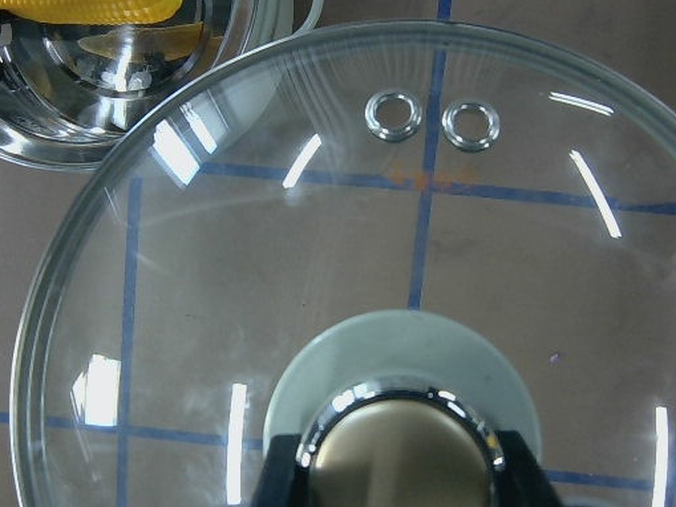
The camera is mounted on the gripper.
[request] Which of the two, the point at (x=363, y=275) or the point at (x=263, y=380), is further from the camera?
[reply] The point at (x=363, y=275), by depth.
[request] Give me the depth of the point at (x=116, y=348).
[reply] About 22.7 cm.
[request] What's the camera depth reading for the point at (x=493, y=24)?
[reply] I'd estimate 47.4 cm.
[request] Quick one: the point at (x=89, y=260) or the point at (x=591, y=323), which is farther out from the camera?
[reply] Looks like the point at (x=591, y=323).
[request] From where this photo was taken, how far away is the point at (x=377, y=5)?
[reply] Close to 47.8 cm.
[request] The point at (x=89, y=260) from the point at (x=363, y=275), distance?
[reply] It's about 26.6 cm.
